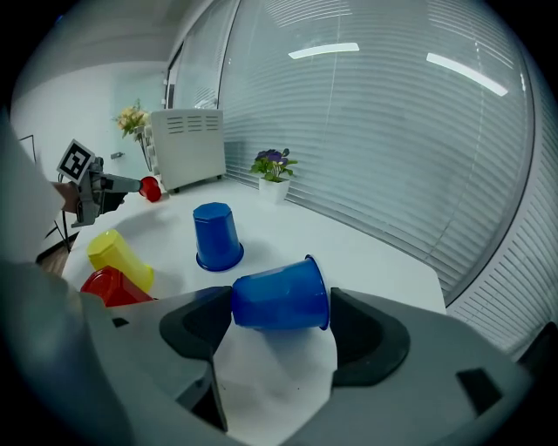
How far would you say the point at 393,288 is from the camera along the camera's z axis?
16.3 centimetres

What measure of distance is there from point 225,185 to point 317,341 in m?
0.522

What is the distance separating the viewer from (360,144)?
257 mm

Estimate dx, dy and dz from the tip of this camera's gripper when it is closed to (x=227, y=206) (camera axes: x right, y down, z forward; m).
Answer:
(-0.062, -0.073, 0.058)

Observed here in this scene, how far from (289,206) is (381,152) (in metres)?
0.271

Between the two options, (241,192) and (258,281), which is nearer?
(258,281)

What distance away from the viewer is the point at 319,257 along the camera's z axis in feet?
0.707

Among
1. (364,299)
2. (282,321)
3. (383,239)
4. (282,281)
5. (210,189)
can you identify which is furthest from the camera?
(210,189)

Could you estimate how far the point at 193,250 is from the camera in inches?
7.46

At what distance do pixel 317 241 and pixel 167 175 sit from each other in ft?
1.572

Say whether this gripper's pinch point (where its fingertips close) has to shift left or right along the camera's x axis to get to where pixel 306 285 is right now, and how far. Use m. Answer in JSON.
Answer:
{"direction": "right", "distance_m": 0.027}

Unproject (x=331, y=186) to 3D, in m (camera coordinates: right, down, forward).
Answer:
(0.144, -0.098, 0.343)

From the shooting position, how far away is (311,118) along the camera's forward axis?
30.2 centimetres

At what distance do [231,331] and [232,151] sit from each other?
2.120ft

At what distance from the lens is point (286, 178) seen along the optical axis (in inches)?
16.53

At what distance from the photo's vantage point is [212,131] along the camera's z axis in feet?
1.275

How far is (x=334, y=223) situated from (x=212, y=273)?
29.0 cm

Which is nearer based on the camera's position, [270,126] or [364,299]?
[364,299]

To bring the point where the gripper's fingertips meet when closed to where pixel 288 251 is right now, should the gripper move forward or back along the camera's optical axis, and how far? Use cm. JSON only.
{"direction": "forward", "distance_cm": 11.3}

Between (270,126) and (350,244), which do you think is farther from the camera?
(270,126)

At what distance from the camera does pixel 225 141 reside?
21.88 inches

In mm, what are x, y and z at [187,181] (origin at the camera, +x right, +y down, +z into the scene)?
(-325, -144, 401)

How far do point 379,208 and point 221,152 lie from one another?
0.565 metres

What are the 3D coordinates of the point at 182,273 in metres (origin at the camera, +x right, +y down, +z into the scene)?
(-0.134, 0.072, 0.151)

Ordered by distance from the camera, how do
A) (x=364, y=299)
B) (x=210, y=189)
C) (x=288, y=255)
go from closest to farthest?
1. (x=364, y=299)
2. (x=288, y=255)
3. (x=210, y=189)

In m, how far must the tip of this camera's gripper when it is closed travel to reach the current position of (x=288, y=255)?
0.106

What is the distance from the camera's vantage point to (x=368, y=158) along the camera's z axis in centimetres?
25.8
